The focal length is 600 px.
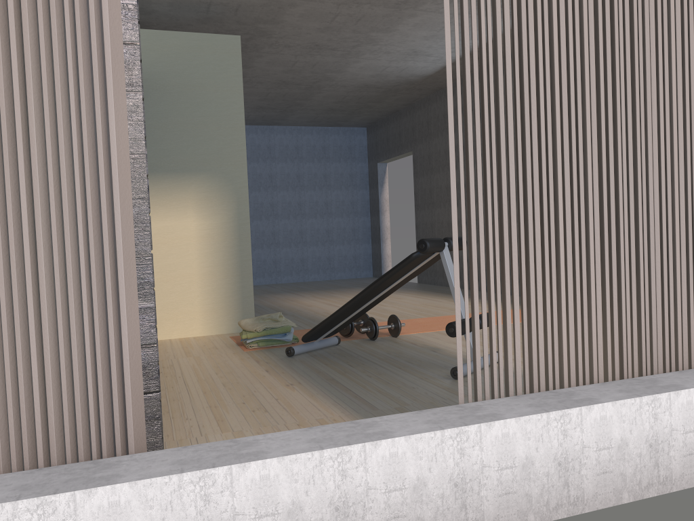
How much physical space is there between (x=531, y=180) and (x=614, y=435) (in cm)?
80

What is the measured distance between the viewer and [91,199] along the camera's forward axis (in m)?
1.48

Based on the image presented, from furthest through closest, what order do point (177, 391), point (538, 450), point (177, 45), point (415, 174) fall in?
point (415, 174) → point (177, 45) → point (177, 391) → point (538, 450)

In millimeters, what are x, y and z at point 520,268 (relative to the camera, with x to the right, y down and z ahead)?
(557, 27, 1925)

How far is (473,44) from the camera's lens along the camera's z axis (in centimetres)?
182

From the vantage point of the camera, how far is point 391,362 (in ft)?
12.0

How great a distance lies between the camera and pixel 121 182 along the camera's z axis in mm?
1508

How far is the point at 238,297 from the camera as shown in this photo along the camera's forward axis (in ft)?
16.8

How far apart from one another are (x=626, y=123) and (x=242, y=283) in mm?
3667

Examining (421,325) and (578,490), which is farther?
(421,325)

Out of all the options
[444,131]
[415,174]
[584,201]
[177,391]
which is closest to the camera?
[584,201]

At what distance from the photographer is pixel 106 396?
4.94ft

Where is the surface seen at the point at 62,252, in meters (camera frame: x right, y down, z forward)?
(-0.70, -0.02, 1.47)

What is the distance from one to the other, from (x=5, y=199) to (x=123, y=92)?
1.27ft

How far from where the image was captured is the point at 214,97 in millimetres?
5026

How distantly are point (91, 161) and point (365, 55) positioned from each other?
5627 millimetres

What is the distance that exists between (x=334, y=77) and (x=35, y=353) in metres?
6.60

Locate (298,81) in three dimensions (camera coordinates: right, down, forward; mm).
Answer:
(-613, -2267, 7602)

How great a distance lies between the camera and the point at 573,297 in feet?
6.43

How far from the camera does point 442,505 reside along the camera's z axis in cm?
158

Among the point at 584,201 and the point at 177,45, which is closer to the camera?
the point at 584,201

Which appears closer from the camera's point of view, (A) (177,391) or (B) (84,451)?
(B) (84,451)

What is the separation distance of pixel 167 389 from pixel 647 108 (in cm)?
261
